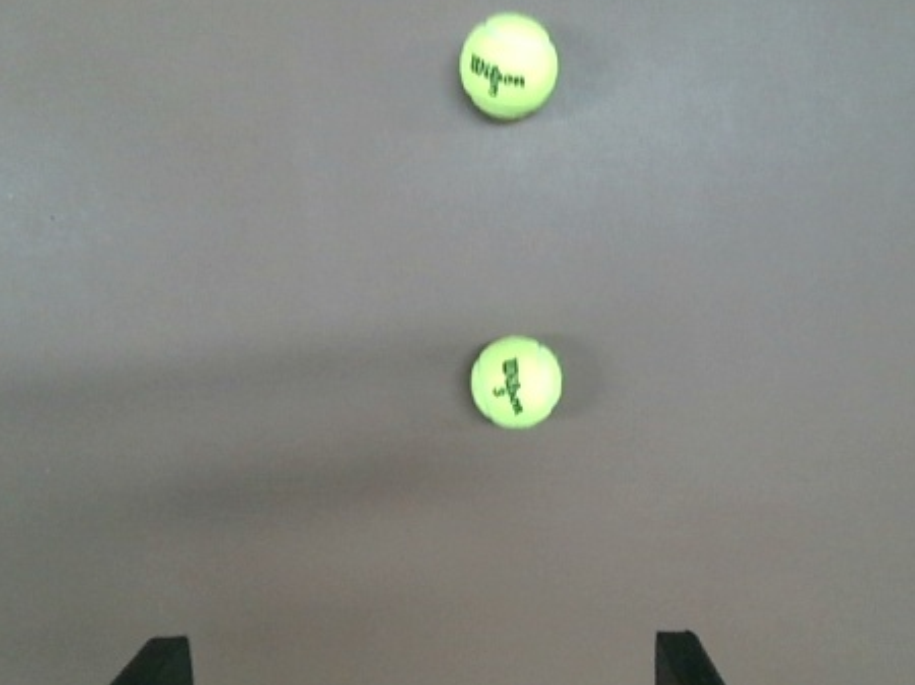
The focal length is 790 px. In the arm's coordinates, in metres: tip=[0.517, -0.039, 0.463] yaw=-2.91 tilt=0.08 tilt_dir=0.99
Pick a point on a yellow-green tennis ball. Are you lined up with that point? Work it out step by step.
Yellow-green tennis ball: pixel (515, 372)
Where the gripper would land: (493, 333)
Error right in the picture ~ 0.018 m
Error up in the picture ~ -0.022 m
Picture right, in the arm's axes = (cos(yaw), sin(yaw)) = (cos(-2.91), sin(-2.91)) = (-0.973, -0.230)
Picture up, in the arm's axes = (-sin(yaw), cos(yaw)) = (0.230, -0.973)
Move = error right * picture right + error up * picture up = 0.018 * (-0.973, -0.230) + (-0.022) * (0.230, -0.973) = (-0.023, 0.017) m
Target = tip + move = (0.517, -0.039) + (-0.023, 0.017) = (0.494, -0.022) m
Distance to move = sqrt((-0.023)**2 + 0.017**2) = 0.029 m
Lined up (within 0.02 m)? 0.029 >= 0.02, so no
